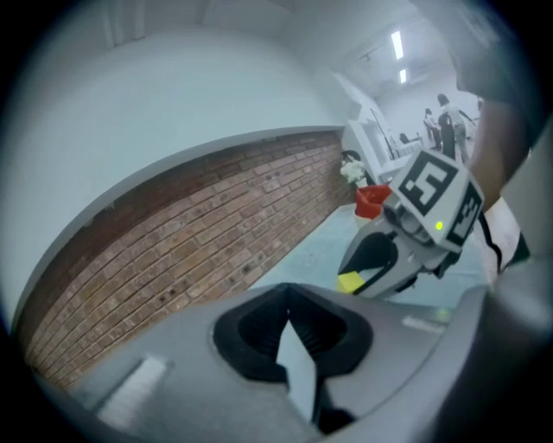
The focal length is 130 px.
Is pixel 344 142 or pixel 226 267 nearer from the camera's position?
pixel 226 267

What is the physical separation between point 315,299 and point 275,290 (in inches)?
1.25

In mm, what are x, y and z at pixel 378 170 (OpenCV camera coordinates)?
(1168, -588, 1291)

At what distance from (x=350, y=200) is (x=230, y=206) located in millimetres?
1136

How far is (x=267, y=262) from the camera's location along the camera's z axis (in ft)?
2.26

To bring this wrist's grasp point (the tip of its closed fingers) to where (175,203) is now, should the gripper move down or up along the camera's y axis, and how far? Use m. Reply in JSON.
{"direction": "up", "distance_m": 0.127}

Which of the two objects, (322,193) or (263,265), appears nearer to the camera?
(263,265)

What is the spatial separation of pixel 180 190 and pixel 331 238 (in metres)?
0.79

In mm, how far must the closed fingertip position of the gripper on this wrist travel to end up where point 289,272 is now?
514

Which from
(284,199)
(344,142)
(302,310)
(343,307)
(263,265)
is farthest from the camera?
(344,142)

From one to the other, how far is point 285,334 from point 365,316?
37.3 centimetres

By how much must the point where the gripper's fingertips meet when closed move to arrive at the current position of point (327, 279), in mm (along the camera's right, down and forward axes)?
(163, 161, 319)

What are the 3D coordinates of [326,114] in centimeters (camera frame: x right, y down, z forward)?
(42.4, -97.2, 97.3)

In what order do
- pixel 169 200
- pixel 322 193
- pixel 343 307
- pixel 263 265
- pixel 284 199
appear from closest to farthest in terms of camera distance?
pixel 343 307 < pixel 169 200 < pixel 263 265 < pixel 284 199 < pixel 322 193

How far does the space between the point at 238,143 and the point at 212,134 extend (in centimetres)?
16.5

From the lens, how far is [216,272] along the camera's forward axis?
1.807 feet

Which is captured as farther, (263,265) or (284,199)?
(284,199)

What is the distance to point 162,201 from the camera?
459 millimetres

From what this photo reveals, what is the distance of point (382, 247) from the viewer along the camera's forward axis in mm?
158

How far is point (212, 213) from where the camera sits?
57.4cm

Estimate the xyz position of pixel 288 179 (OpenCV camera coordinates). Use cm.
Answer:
(5.3, -26.5, 82.8)

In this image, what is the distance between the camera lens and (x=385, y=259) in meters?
0.16

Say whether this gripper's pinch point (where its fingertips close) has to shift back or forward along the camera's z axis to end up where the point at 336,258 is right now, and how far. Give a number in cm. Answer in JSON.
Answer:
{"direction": "forward", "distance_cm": 40.2}

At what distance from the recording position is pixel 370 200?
1.287ft

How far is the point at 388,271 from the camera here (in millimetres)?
116

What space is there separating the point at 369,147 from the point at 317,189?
1.06 meters

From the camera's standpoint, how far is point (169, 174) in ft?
1.57
